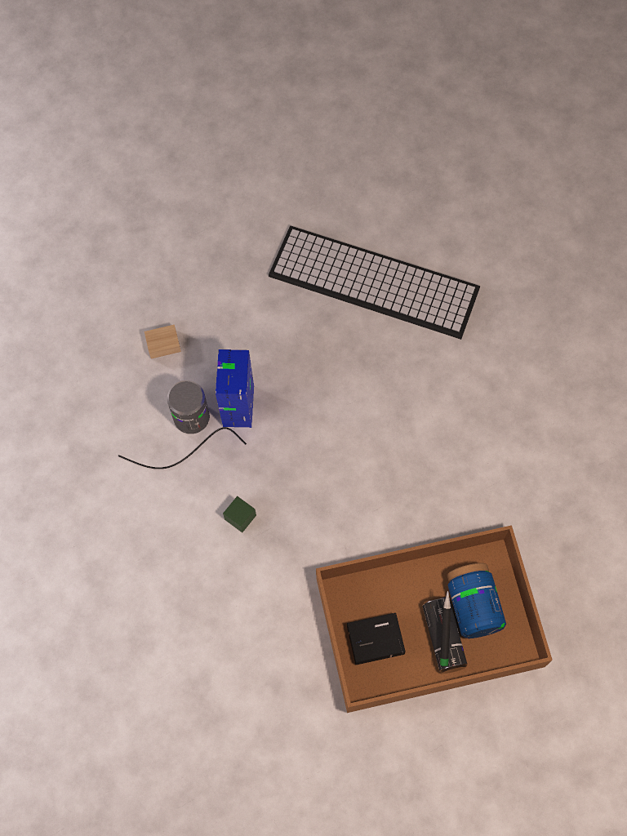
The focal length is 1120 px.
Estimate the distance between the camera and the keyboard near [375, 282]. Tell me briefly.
That's 2.39 m.
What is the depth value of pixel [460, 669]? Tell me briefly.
The camera is 2.07 m from pixel [460, 669].
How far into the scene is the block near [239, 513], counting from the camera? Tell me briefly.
Approximately 2.17 m.
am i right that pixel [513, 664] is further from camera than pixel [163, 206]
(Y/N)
N
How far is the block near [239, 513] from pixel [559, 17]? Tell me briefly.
Straight line: 1.44 m.
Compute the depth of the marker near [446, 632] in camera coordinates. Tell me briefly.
2.03 m.
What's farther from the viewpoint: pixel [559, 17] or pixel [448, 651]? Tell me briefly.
Pixel [559, 17] is deeper.
